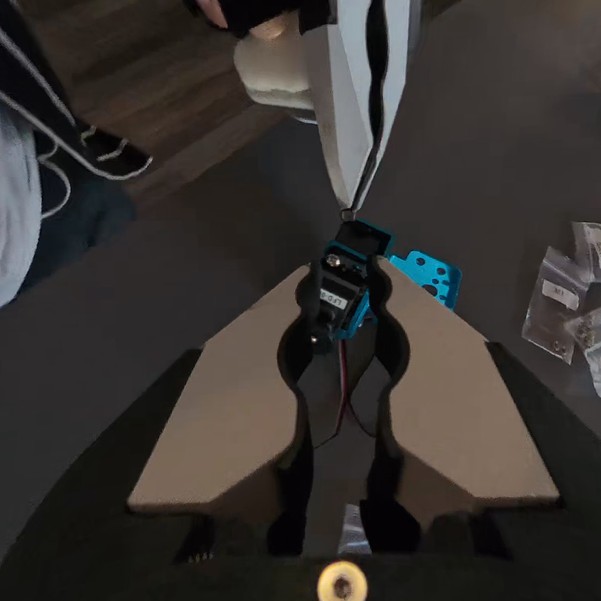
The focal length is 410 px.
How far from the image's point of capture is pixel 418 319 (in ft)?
0.329

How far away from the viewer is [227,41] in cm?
146.5

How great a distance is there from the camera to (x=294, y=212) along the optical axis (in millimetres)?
230

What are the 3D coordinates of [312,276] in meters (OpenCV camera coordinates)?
(0.005, -0.008, 0.125)

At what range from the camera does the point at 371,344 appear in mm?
222

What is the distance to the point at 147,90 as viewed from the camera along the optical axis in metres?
1.372

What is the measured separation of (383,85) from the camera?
0.553 feet

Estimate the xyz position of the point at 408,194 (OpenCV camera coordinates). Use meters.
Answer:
(0.067, -0.065, 0.245)

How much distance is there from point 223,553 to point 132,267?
174 millimetres

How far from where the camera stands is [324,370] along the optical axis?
21.5 centimetres

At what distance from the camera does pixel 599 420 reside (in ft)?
0.773

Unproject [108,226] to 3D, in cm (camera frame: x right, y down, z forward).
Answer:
(-20.8, -8.4, 49.3)

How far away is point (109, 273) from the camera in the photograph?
20.8 centimetres
